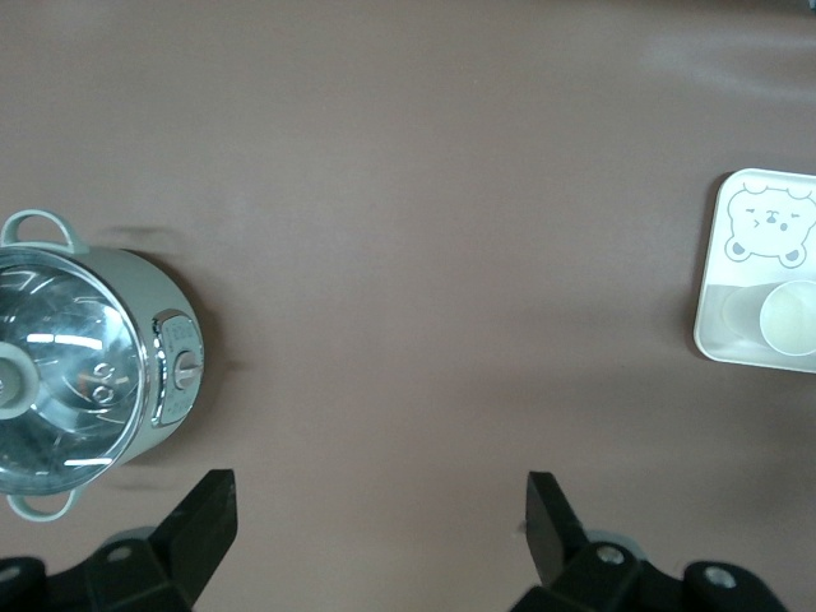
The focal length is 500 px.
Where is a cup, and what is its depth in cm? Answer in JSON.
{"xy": [772, 315], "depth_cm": 50.5}
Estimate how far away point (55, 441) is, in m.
0.519
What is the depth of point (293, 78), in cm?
56.9
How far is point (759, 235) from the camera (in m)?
0.565
